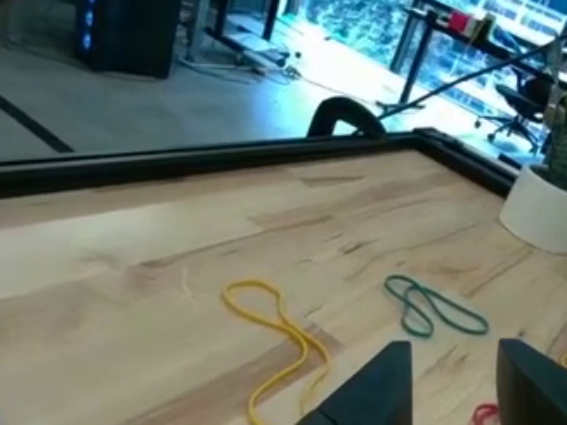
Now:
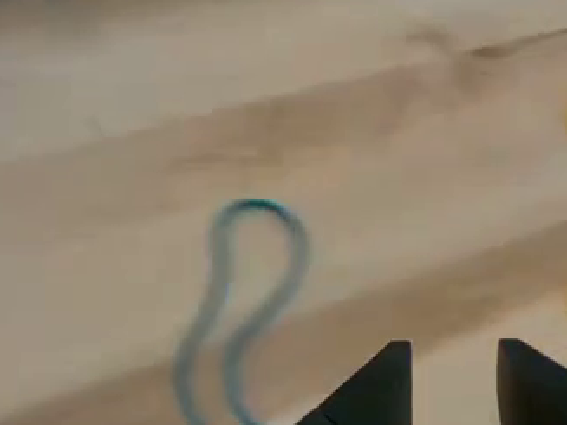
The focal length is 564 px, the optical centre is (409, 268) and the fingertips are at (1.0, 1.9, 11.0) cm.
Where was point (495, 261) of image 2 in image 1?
[181, 404]
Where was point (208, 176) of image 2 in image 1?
out of view
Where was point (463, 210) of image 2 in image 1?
[147, 374]
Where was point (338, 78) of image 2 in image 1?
[15, 294]
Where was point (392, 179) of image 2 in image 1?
[77, 361]
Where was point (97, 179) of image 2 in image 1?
out of view
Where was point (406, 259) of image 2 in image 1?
[99, 417]
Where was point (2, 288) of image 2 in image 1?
out of view
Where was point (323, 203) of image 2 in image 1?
[9, 388]
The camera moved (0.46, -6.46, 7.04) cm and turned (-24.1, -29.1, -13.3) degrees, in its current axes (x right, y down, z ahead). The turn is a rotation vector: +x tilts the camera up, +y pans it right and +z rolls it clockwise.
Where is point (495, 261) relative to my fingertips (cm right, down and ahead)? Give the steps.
Match in image 1: (181, 404)
Lens distortion: small
Corrected for the turn = (181, 404) rotated by (24.1, 29.1, 13.3) degrees = (485, 139)
Parallax in y = 139 - 261 = -122 px
Pixels from centre = 139 - 268 = -129 px
Depth = (focal length × move down - pixels from centre × move ahead) / parallax = (564 × (-6.46) - (-129) × 7.04) / (-122) = (-3643.44 - (-908.16)) / (-122) = -2735.28 / (-122) = 22.4 cm
Right of the camera = (x - centre x) × depth / focal length = (495 - 409) × 22.4 / 564 = 3.4 cm
Down from the camera = (y - centre y) × depth / focal length = (261 - 268) × 22.4 / 564 = -0.3 cm
Offset = (right, down, depth) - fingertips = (3.4, -0.3, 22.4) - (1.0, 1.9, 11.0) = (2.4, -2.2, 11.4) cm
Would the fingertips close on that exact spot? no
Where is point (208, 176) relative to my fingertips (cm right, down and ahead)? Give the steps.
Match in image 1: out of view, so can't triangulate
Estimated depth ≈ 21.8 cm
Right of the camera = (x - centre x) × depth / focal length = (208 - 409) × 21.8 / 564 = -7.8 cm
Down from the camera = (y - centre y) × depth / focal length = (176 - 268) × 21.8 / 564 = -3.6 cm
Offset = (right, down, depth) - fingertips = (-7.8, -3.6, 21.8) - (1.0, 1.9, 11.0) = (-8.8, -5.5, 10.8) cm
Would the fingertips close on that exact spot? no
